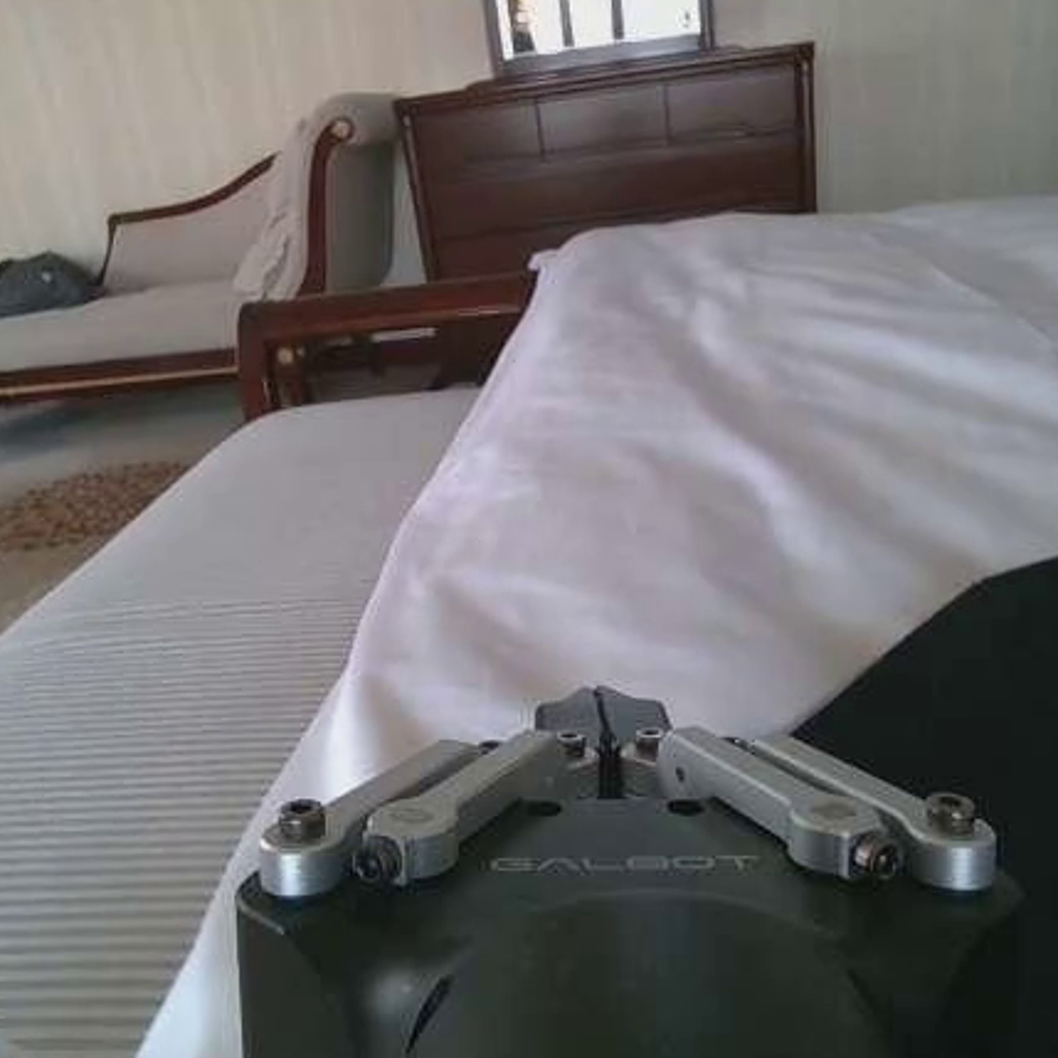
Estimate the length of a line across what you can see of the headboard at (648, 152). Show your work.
Physical size ≈ 112.9 cm
Opposite edges: (416, 191), (812, 125)
Size in pixels = √((812 − 416)² + (191 − 125)²) = 401 px
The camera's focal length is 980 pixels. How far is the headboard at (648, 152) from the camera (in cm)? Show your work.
Distance = focal length × physical size / size in pixels = 980 × 112.9 / 401 = 275.9 cm
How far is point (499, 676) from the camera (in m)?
0.358
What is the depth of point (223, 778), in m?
0.603
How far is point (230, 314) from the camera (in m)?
2.824
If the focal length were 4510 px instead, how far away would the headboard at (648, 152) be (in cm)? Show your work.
Distance = focal length × physical size / size in pixels = 4510 × 112.9 / 401 = 1269.8 cm
